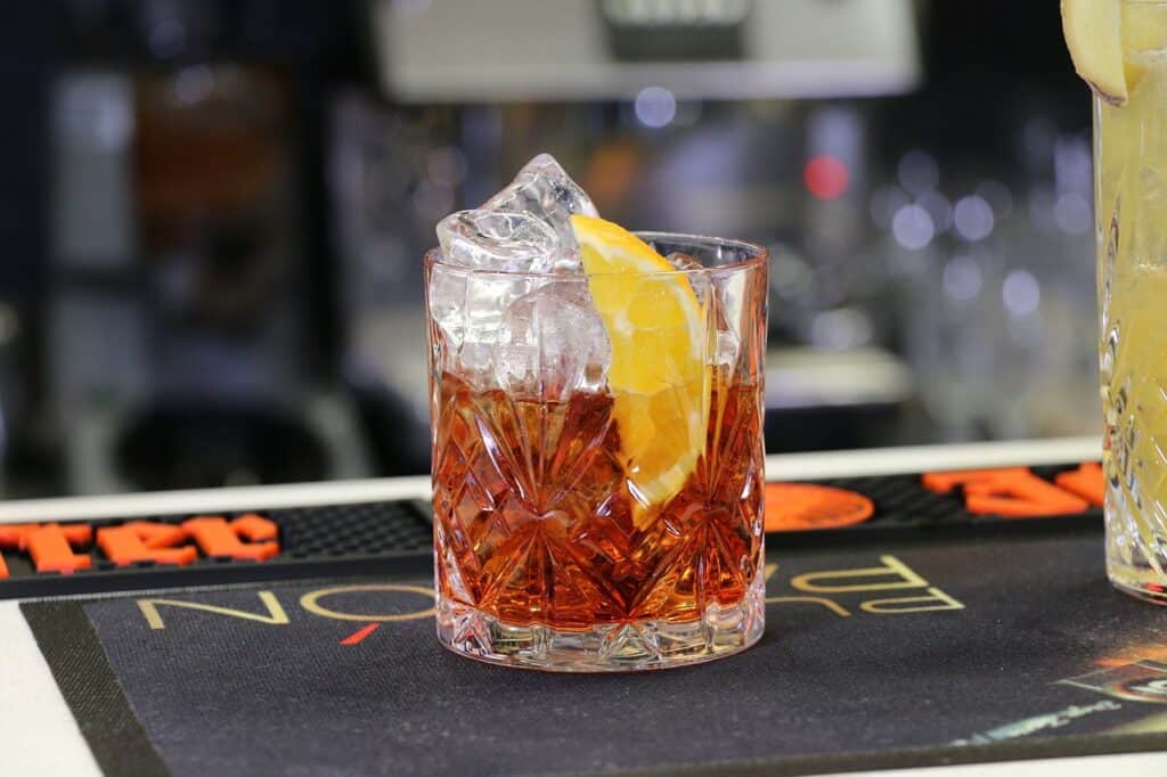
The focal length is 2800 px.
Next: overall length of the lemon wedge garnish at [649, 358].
~6.5 centimetres
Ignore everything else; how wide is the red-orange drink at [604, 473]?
~8.2 centimetres
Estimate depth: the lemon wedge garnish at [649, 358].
~66.5 centimetres
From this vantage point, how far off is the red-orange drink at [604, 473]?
~67.0 centimetres
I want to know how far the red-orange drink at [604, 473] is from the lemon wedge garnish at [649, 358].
~3.0 centimetres
